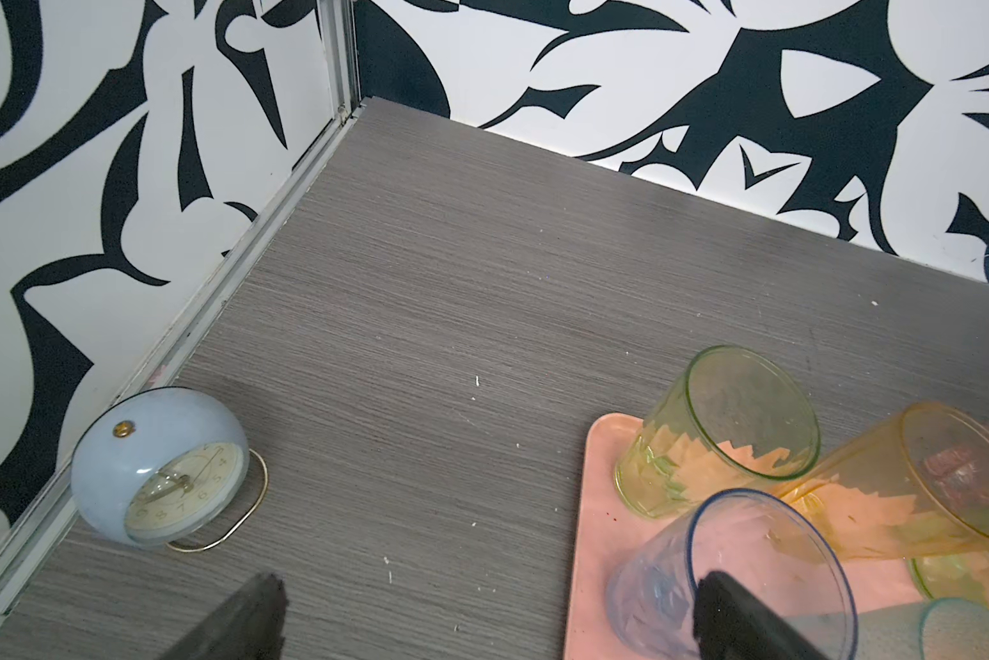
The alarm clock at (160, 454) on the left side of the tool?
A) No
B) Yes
B
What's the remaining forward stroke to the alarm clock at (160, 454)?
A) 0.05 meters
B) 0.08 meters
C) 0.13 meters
C
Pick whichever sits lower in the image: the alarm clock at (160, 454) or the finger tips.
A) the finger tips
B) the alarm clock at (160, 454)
A
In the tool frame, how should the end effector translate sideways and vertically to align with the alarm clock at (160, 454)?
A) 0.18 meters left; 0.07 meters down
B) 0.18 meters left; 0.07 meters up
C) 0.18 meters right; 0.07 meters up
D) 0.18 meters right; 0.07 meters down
A
